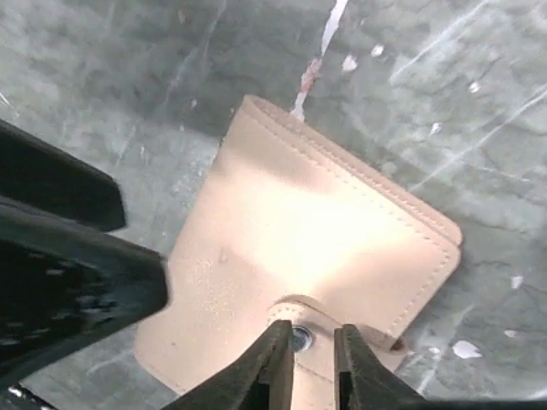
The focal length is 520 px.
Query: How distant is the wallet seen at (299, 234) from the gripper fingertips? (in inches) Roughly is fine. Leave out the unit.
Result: 1
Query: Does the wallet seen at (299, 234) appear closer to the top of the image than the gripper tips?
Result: yes
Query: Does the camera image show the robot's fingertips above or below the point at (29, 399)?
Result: above
